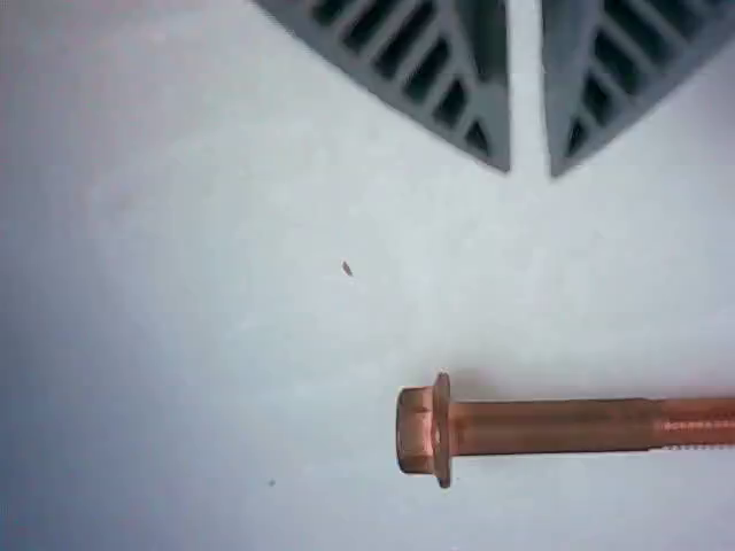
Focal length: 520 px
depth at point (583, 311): 21.6 centimetres
